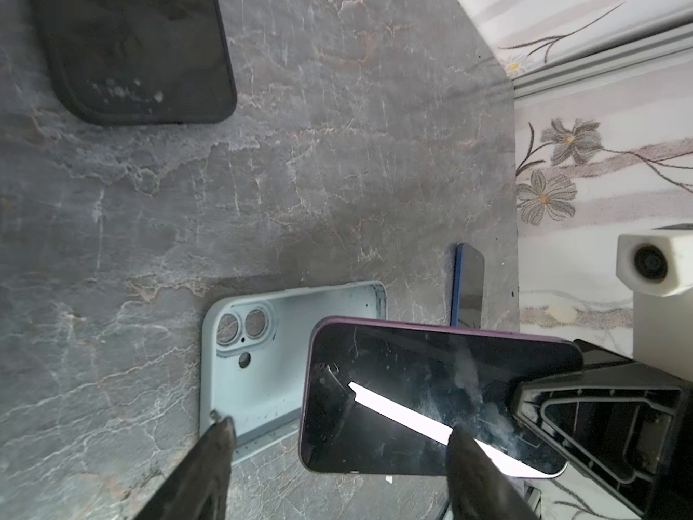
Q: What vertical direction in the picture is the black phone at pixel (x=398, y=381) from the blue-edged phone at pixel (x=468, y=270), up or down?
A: down
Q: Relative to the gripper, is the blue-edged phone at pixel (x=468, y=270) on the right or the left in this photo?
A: right
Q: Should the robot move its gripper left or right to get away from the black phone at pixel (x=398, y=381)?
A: left
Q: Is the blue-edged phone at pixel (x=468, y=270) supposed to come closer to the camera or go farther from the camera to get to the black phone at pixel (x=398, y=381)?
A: closer
